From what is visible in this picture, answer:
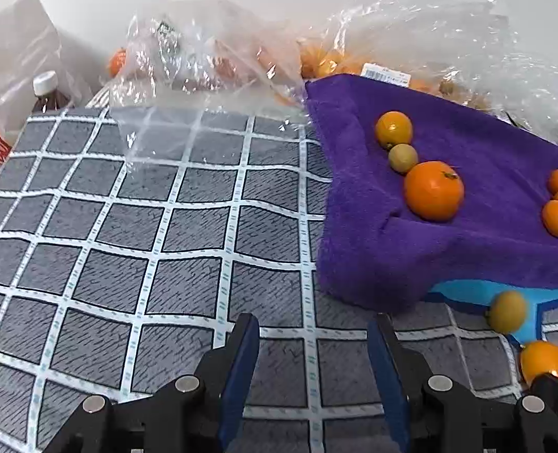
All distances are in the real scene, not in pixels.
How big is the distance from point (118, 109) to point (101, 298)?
15.2 centimetres

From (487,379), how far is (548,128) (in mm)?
473

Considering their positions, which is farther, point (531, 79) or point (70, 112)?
point (531, 79)

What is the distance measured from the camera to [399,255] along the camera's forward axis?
0.484 ft

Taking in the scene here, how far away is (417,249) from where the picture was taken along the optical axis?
0.149 metres

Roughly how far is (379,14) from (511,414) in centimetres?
42.6

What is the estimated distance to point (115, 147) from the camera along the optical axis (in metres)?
0.219

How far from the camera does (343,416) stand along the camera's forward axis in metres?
0.120

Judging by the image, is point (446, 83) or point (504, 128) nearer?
point (504, 128)

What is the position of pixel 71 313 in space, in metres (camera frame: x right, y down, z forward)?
(-0.105, 0.041, 0.133)

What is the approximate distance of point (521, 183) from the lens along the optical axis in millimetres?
267

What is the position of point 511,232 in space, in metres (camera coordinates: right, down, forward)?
(0.189, 0.003, 0.214)

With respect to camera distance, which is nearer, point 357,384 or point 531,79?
point 357,384

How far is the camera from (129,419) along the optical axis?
65 mm

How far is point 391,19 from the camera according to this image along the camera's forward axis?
333 millimetres

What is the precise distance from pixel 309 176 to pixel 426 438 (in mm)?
188

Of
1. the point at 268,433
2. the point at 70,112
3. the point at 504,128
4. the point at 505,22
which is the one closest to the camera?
the point at 268,433

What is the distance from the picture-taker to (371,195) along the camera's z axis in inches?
6.06

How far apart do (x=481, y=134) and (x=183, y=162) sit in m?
0.315

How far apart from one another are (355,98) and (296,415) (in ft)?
0.855

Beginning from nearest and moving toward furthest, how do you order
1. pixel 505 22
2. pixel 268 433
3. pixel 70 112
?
pixel 268 433 → pixel 70 112 → pixel 505 22

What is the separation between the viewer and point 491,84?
0.348 m

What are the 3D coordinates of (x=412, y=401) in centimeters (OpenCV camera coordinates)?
(3.1, 4.2, 6.4)
